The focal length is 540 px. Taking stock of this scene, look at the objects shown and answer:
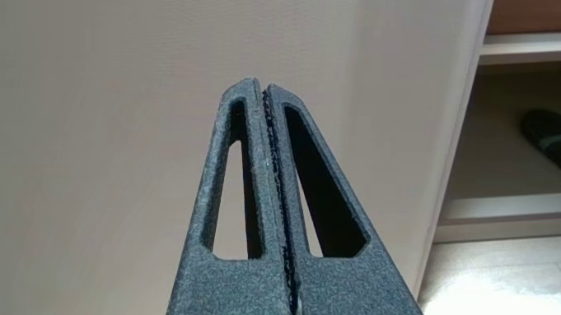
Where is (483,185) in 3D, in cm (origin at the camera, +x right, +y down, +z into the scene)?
(40.1, 5.5, 113.6)

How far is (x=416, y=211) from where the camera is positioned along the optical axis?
0.712 metres

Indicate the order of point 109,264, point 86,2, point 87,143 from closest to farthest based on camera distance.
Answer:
point 86,2, point 87,143, point 109,264

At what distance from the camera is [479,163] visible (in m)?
1.186

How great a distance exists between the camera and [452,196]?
1.105 meters

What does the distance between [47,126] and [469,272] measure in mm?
799

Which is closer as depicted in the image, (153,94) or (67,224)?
(153,94)

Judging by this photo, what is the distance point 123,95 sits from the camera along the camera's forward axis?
57.6 centimetres

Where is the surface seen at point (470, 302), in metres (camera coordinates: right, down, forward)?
(0.326, 0.252, 0.997)

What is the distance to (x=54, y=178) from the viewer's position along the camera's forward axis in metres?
0.644

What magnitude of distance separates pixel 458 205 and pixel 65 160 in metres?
0.766

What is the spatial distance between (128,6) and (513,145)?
0.981 meters

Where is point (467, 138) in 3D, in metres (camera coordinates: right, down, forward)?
(0.406, -0.043, 1.237)

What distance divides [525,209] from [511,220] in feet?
0.123

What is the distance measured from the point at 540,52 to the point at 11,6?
731mm

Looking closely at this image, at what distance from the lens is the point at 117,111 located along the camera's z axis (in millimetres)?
589

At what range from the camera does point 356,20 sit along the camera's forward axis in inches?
21.27

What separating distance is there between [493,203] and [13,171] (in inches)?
34.70

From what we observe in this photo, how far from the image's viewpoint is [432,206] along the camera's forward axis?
70.4 centimetres

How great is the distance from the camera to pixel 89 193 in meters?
0.662

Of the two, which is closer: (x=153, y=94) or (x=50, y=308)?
(x=153, y=94)

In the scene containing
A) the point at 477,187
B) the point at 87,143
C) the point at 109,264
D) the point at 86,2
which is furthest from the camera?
the point at 477,187

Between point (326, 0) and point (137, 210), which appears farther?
point (137, 210)
